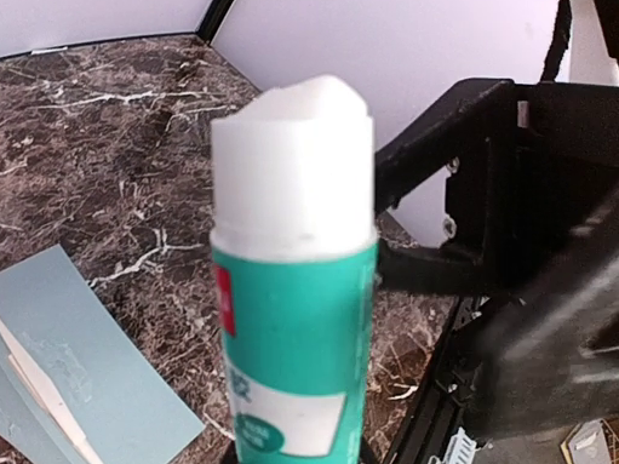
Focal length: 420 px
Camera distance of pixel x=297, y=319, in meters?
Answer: 0.051m
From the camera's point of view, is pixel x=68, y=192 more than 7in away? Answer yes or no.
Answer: yes
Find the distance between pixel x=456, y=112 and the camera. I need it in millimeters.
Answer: 102mm
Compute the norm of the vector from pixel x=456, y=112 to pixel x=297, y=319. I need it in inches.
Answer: 3.1in
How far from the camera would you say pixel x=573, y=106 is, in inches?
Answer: 3.7in
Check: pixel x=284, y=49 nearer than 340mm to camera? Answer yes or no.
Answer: no
